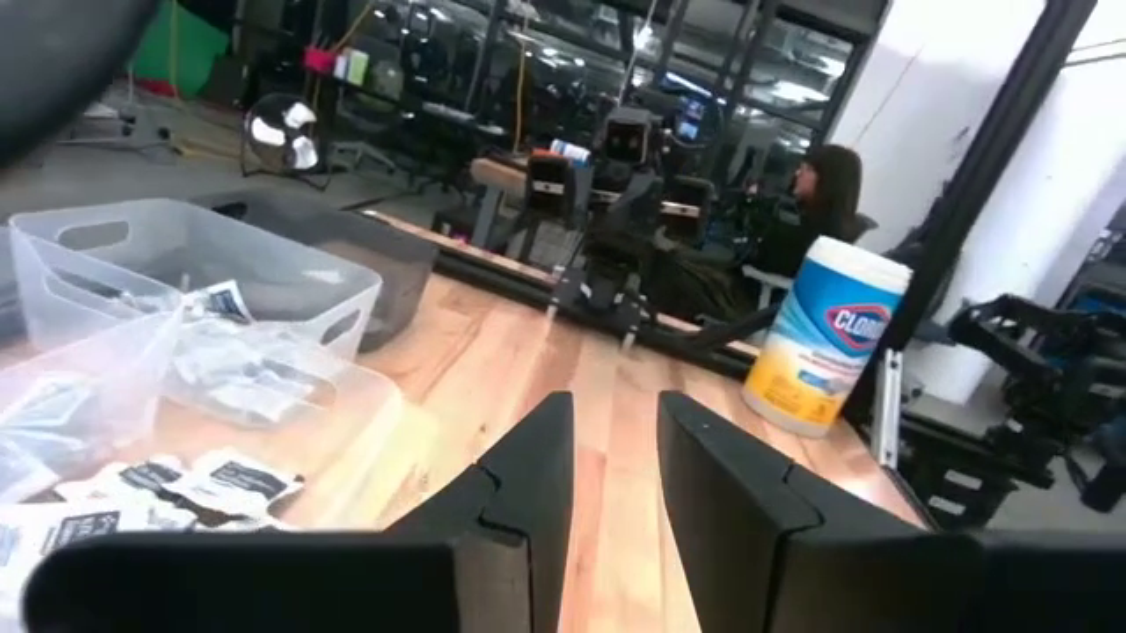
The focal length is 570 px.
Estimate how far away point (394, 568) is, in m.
0.035
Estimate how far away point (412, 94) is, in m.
4.592
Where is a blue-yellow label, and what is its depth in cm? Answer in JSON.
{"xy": [834, 313], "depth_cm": 60.5}
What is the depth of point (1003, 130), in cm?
62.5
